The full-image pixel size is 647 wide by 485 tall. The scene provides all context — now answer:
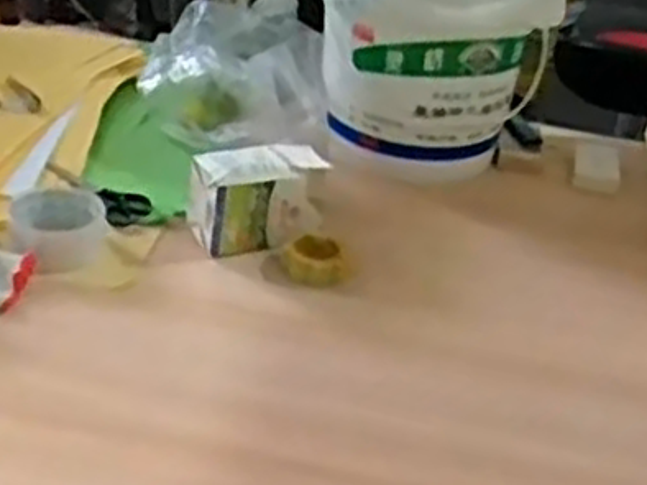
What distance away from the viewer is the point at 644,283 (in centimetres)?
110.3

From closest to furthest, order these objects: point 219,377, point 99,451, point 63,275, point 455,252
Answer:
point 99,451
point 219,377
point 63,275
point 455,252

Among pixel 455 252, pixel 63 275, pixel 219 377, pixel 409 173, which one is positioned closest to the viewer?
pixel 219 377

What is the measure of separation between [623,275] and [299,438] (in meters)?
0.43

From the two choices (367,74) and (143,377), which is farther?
(367,74)

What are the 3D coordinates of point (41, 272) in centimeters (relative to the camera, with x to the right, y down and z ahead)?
(-25.6, 2.7, 99.3)

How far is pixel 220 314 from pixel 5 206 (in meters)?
0.27

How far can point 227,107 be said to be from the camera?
1.19 metres

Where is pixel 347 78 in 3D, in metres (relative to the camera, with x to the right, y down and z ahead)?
(0.025, -0.176, 1.193)

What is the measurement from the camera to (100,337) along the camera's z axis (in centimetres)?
91.2

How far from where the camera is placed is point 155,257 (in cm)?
103.2

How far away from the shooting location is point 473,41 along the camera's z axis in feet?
3.75

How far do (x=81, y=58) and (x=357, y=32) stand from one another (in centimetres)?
35.4

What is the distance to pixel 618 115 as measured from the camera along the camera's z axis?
2.14m

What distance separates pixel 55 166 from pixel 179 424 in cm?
40.2

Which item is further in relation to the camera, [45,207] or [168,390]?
[45,207]

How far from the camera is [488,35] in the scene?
3.764 ft

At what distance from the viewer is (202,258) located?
3.391ft

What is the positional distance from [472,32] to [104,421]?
566 millimetres

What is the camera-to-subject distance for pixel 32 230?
1009 millimetres

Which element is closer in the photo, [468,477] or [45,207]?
[468,477]

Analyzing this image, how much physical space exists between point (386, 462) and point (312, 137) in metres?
0.44

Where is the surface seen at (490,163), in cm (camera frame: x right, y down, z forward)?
(18.9, -8.9, 126.3)
